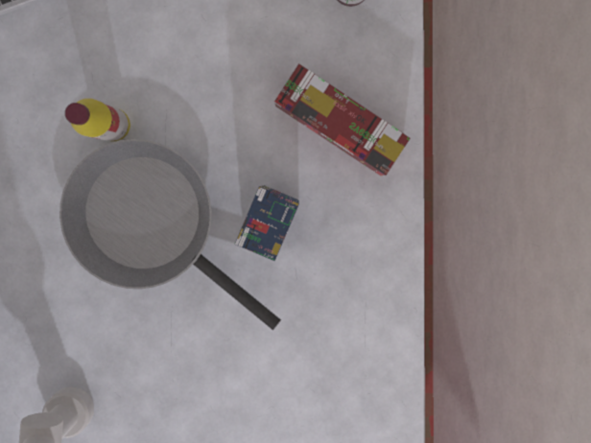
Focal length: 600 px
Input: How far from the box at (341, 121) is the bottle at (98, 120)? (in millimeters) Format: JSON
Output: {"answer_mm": 359}
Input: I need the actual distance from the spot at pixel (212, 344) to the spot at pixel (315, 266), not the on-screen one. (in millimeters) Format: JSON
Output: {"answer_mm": 220}
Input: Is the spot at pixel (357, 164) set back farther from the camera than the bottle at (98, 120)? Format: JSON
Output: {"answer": true}
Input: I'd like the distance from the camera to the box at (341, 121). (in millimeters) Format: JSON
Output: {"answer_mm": 934}
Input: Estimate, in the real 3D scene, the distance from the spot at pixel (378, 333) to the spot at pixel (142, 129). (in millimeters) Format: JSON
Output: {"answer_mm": 525}
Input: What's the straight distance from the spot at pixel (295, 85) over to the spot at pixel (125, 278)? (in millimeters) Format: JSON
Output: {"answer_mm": 416}
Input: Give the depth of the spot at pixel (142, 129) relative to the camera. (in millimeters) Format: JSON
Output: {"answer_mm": 1005}
